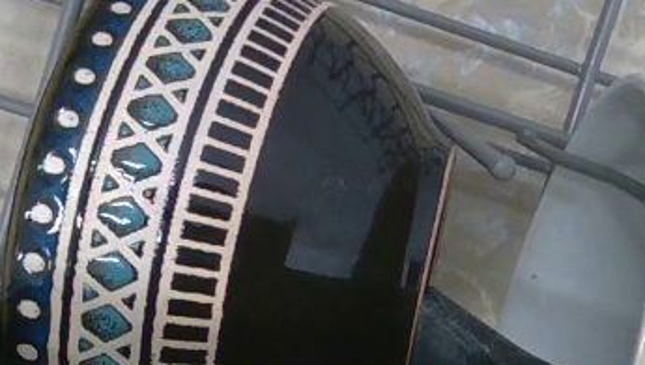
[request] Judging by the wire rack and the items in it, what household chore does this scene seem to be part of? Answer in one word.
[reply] Dishwashing
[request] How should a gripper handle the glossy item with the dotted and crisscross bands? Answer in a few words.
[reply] Grip gently; it may chip or slip.
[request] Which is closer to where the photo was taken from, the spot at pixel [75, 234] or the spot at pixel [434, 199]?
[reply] The spot at pixel [75, 234].
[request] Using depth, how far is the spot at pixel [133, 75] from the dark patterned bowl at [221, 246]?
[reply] Approximately 2.8 centimetres.
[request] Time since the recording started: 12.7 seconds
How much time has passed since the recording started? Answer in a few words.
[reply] 12.7 seconds
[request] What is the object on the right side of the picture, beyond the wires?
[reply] It is a smooth, white or pale grey item that looks like a piece of dishware.
